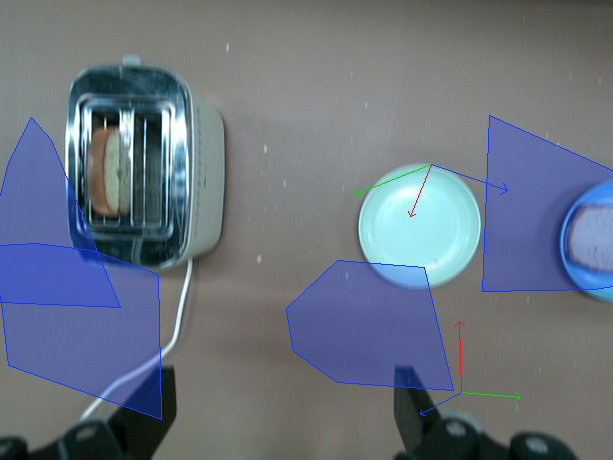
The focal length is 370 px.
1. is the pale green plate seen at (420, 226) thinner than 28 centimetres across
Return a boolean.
true
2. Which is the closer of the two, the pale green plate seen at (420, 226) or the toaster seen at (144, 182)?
the toaster
